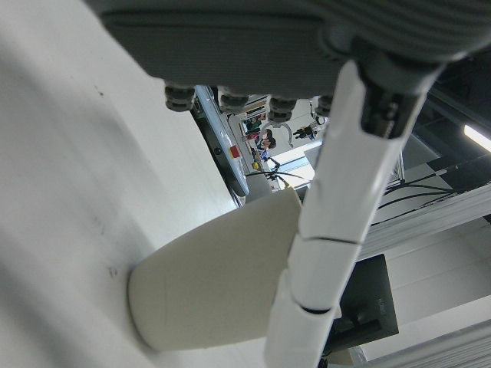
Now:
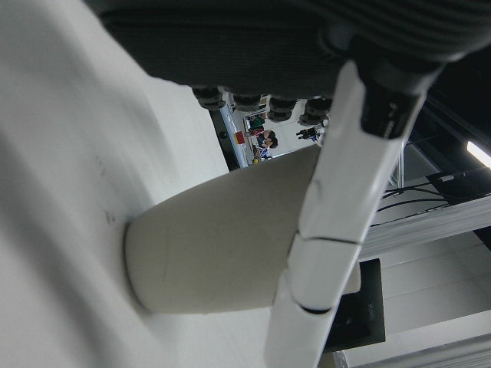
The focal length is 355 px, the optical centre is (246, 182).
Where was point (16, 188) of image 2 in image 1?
[29, 270]
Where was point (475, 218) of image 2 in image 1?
[471, 209]
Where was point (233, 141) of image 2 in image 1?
[228, 156]
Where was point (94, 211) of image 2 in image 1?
[98, 270]
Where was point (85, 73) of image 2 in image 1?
[79, 141]
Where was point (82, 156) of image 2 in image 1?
[83, 222]
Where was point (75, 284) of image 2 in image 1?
[87, 342]
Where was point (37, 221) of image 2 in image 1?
[50, 295]
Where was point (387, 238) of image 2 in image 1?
[387, 236]
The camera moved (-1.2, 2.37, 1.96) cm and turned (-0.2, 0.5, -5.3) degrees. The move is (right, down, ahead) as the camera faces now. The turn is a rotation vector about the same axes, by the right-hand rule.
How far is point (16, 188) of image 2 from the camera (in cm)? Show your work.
Match in image 1: (29, 270)
Lens distortion: small
With the camera's turn undone = (29, 270) rotated by (0.2, -0.5, 5.3) degrees = (18, 249)
Parallax in y = 249 − 188 = 61 px
Pixels from centre = 249 − 182 = 67 px
Depth = (focal length × move down − pixels from centre × move ahead) / parallax = (355 × 2.37 − 67 × 1.96) / 61 = (841.35 − 131.32) / 61 = 710.03 / 61 = 11.6 cm
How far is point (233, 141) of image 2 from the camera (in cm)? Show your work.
Match in image 1: (228, 156)
Lens distortion: small
With the camera's turn undone = (228, 156) rotated by (0.2, -0.5, 5.3) degrees = (227, 153)
Parallax in y = 153 − 141 = 12 px
Pixels from centre = 153 − 182 = -29 px
Depth = (focal length × move down − pixels from centre × move ahead) / parallax = (355 × 2.37 − (-29) × 1.96) / 12 = (841.35 − (-56.84)) / 12 = 898.19 / 12 = 74.8 cm
